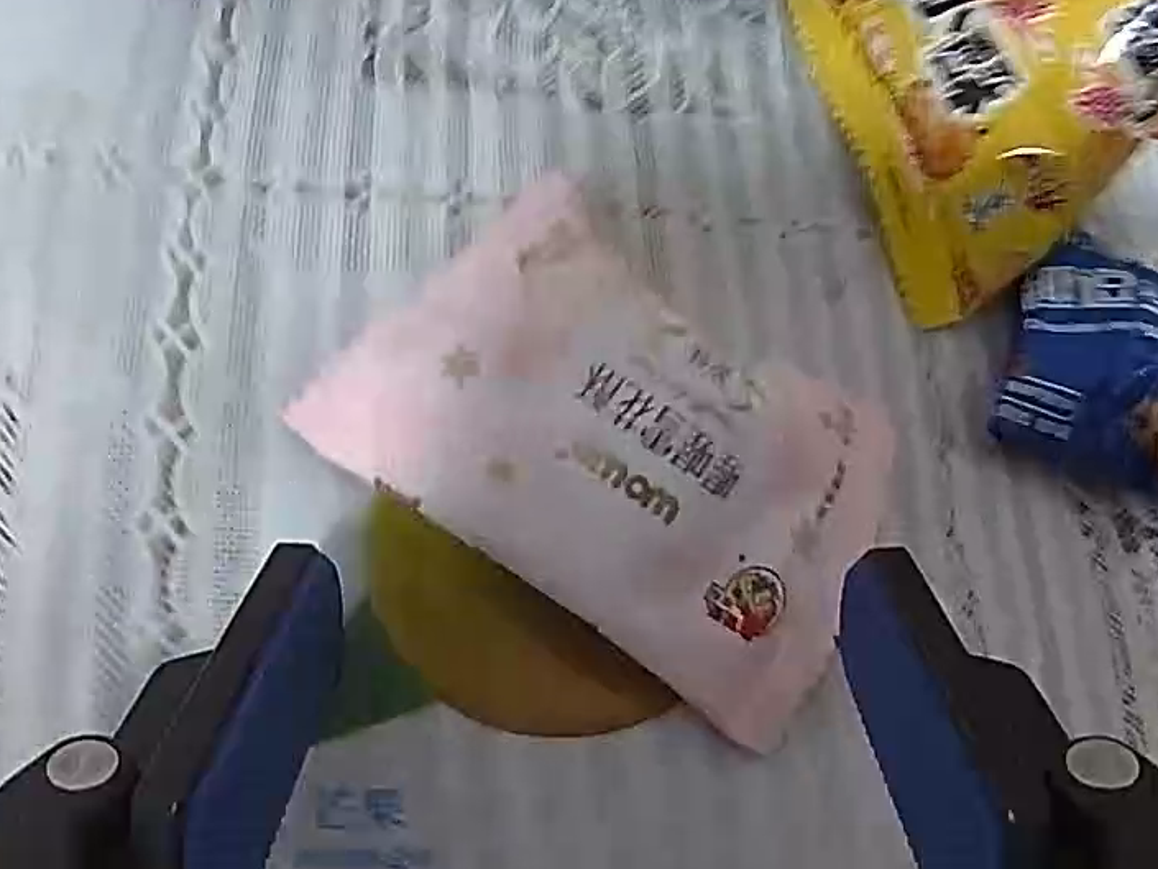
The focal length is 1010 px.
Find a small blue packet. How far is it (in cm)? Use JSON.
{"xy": [1132, 386], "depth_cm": 15.6}
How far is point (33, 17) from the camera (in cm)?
14.5
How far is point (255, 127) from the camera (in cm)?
14.9
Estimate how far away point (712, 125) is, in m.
0.173
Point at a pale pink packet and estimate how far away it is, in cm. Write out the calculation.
Position in the image: (685, 498)
Opposite edges: (528, 582), (699, 336)
Size in the image = sqrt((699 - 528)**2 + (582 - 336)**2) = 300 px
Real size ~ 4.2 cm
Distance = focal length * real size / size in the image = 1010 * 4.2 / 300 = 14.1 cm
